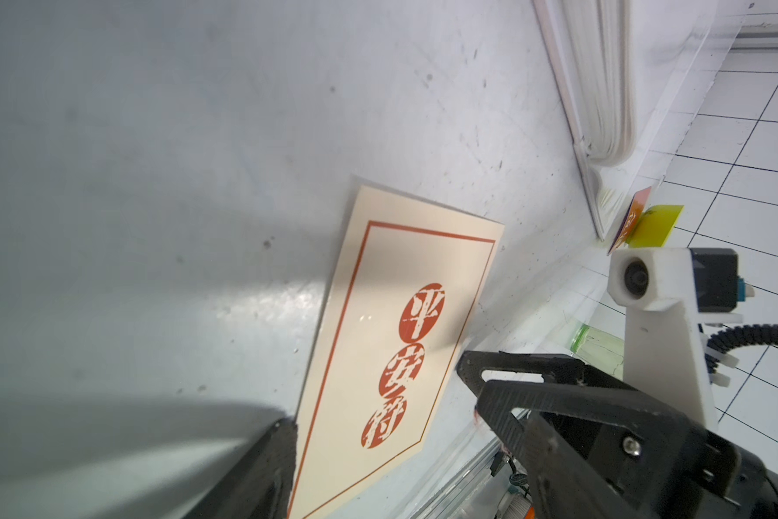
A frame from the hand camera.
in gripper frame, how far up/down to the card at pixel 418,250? Up 1.7 in
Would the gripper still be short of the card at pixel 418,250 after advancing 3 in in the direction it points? No
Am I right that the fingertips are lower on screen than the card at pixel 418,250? Yes
